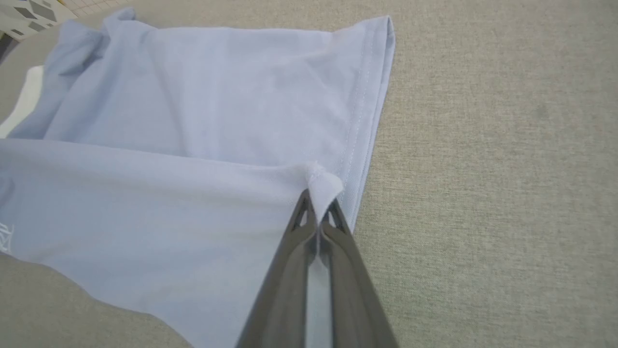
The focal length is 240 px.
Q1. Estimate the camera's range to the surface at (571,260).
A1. 4.9 inches

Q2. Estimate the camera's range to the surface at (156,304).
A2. 6.6 inches

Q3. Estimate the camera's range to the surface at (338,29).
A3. 8.2 inches

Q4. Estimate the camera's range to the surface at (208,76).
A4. 8.4 inches

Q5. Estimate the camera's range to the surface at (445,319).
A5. 5.0 inches

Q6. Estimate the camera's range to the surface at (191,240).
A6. 6.6 inches

